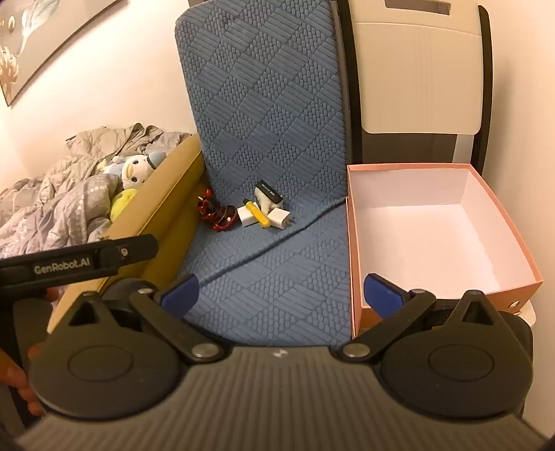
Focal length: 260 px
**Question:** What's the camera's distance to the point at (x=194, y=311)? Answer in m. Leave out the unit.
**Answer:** 0.438

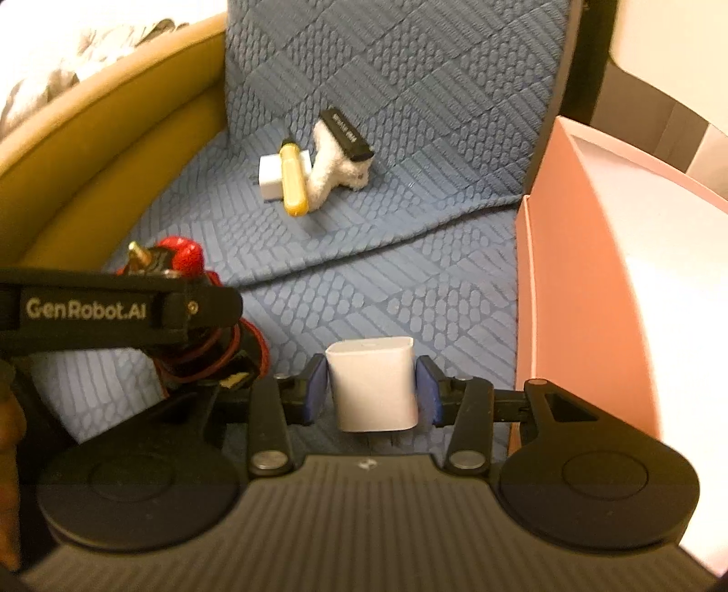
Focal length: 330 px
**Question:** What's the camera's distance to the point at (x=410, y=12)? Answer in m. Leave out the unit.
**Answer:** 0.235

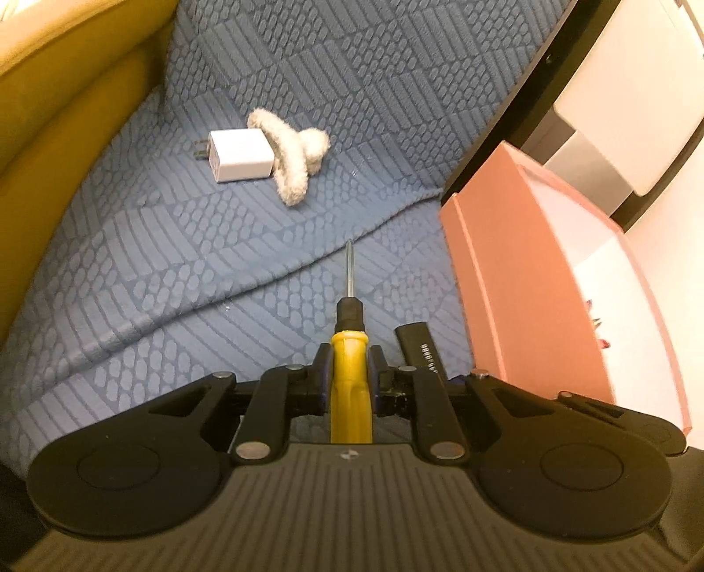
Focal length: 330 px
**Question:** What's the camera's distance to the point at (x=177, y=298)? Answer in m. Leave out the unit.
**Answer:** 0.188

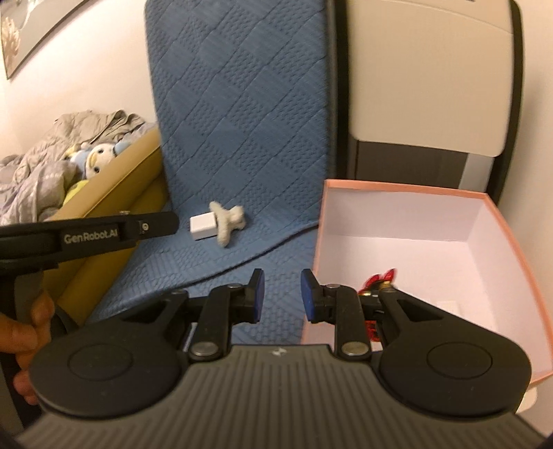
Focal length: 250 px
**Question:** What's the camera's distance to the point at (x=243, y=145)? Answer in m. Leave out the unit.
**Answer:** 0.459

